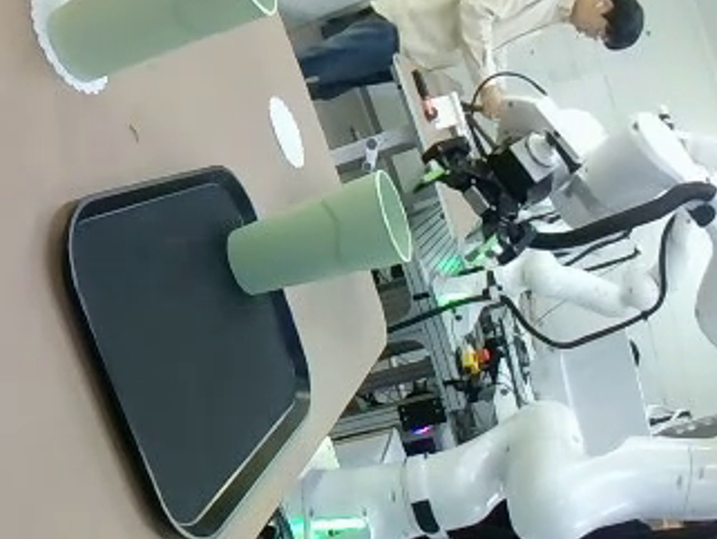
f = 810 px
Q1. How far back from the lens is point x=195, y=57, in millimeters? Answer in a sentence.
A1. Point x=195, y=57 has a depth from the camera of 824 millimeters.

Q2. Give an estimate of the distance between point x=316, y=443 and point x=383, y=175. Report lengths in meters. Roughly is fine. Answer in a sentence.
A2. The straight-line distance between point x=316, y=443 and point x=383, y=175 is 0.29 meters.

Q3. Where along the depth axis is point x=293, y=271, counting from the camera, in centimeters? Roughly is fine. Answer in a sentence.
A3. Point x=293, y=271 sits 73 centimeters from the camera.

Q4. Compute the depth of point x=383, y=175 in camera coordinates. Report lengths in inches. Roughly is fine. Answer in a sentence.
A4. Point x=383, y=175 lies at roughly 29 inches from the camera.

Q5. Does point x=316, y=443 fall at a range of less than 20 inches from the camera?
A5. nope

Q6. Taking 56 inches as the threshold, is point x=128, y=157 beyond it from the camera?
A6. nope

